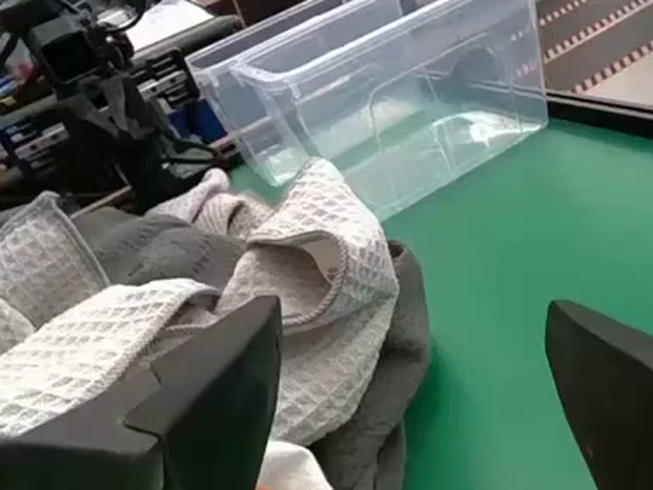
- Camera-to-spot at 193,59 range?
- Along the camera's viewing axis, the spot at 193,59 is 56.6 centimetres out.
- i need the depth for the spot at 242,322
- Relative to the camera, the spot at 242,322 sits at a depth of 9.3 centimetres.
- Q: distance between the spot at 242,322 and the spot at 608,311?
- Measured in 3D, the distance from the spot at 242,322 to the spot at 608,311 is 26.4 centimetres.
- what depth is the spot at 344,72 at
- The scene depth at the spot at 344,72 is 41.4 centimetres.
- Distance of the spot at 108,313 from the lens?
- Relative to the camera, the spot at 108,313 sits at a depth of 25.4 centimetres.
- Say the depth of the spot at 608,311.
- The scene depth at the spot at 608,311 is 29.6 centimetres.
